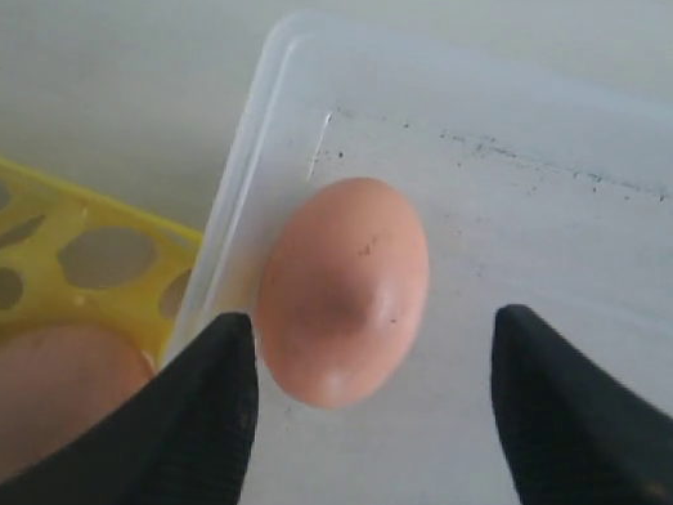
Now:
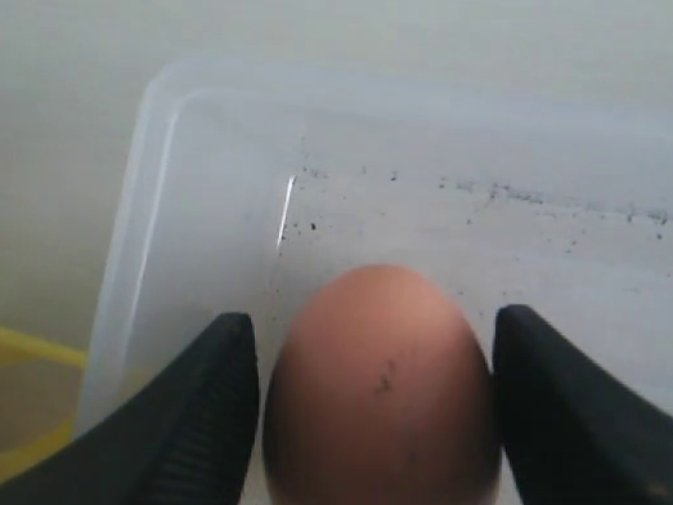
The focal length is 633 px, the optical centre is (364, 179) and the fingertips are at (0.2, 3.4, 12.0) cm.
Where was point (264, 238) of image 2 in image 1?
[301, 160]
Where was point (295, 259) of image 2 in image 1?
[323, 178]
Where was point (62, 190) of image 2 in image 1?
[130, 105]
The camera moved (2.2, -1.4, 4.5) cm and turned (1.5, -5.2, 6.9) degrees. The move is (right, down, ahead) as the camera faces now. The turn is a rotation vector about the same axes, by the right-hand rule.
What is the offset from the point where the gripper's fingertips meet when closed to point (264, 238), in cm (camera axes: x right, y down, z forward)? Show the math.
In image 1: (301, 160)
Lens distortion: small
Without the rotation = (301, 160) rotated by (-1.5, 5.2, -6.9) degrees = (358, 181)
Disparity in x = 358 − 264 = 94 px
Pixels from centre = 358 − 364 = -6 px
Depth = (focal length × move right − pixels from centre × move ahead) / disparity = (633 × 2.2 − (-6) × 4.5) / 94 = (1392.6 − (-27)) / 94 = 1419.6 / 94 = 15.1 cm
Right of the camera = (x − centre x) × depth / focal length = (264 − 364) × 15.1 / 633 = -2.4 cm
Down from the camera = (y − centre y) × depth / focal length = (238 − 179) × 15.1 / 633 = 1.4 cm
Offset = (right, down, depth) − fingertips = (-2.4, 1.4, 15.1) − (0.2, 3.4, 12.0) = (-2.6, -2.0, 3.1) cm
Between the fingers? no
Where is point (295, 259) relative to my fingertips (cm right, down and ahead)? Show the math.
In image 1: (323, 178)
Lens distortion: small
Without the rotation = (323, 178) rotated by (-1.5, 5.2, -6.9) degrees = (382, 196)
Disparity in x = 382 − 295 = 87 px
Pixels from centre = 382 − 364 = 18 px
Depth = (focal length × move right − pixels from centre × move ahead) / disparity = (633 × 2.2 − 18 × 4.5) / 87 = (1392.6 − 81) / 87 = 1311.6 / 87 = 15.1 cm
Right of the camera = (x − centre x) × depth / focal length = (295 − 364) × 15.1 / 633 = -1.6 cm
Down from the camera = (y − centre y) × depth / focal length = (259 − 179) × 15.1 / 633 = 1.9 cm
Offset = (right, down, depth) − fingertips = (-1.6, 1.9, 15.1) − (0.2, 3.4, 12.0) = (-1.8, -1.5, 3.1) cm
Between the fingers? no
